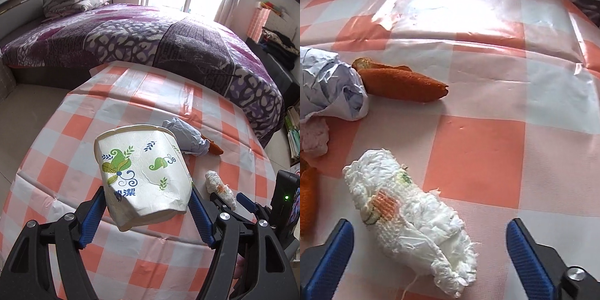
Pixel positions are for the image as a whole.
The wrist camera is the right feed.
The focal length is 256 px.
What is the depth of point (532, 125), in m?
0.153
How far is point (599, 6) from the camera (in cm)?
25.4
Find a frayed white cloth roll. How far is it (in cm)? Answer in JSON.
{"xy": [411, 215], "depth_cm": 11.4}
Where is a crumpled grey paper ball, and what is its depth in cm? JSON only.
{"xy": [316, 86], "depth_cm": 14.5}
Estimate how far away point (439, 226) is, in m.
0.112
